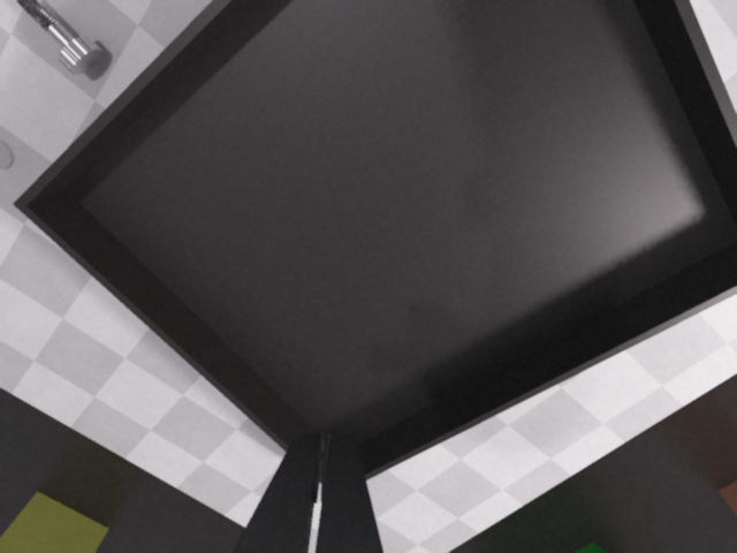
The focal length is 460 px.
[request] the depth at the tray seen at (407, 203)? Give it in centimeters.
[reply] Approximately 26.7 cm.
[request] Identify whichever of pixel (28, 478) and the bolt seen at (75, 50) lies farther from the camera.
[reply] Pixel (28, 478).
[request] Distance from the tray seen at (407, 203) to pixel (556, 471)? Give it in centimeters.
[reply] Approximately 24.8 cm.
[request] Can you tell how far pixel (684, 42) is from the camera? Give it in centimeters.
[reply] Approximately 20.2 cm.
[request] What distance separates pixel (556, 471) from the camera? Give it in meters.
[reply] Approximately 0.359 m.
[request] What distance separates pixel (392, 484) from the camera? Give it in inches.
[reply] Approximately 14.7 in.
